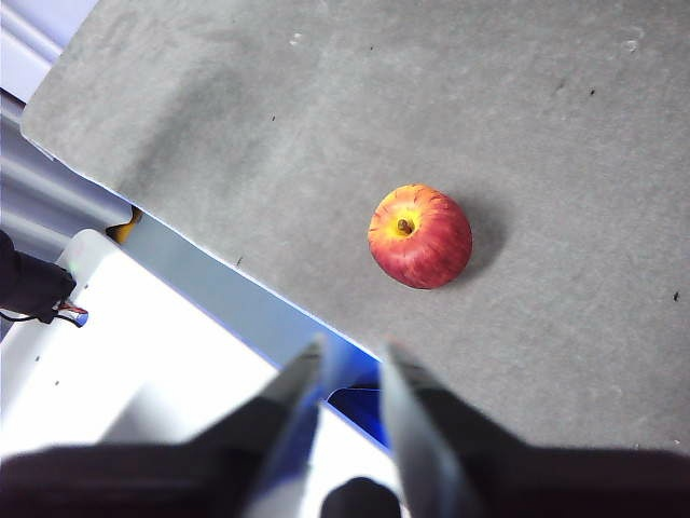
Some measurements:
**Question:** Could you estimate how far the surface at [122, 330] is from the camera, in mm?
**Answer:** The depth is 487 millimetres.

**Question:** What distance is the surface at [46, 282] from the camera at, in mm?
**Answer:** 516 millimetres.

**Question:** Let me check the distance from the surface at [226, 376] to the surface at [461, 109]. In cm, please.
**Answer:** I get 30.3 centimetres.

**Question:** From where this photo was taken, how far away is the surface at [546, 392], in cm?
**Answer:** Roughly 31.2 centimetres.

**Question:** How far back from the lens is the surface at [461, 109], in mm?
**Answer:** It's about 414 millimetres away.

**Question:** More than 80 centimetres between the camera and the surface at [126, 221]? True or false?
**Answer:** true

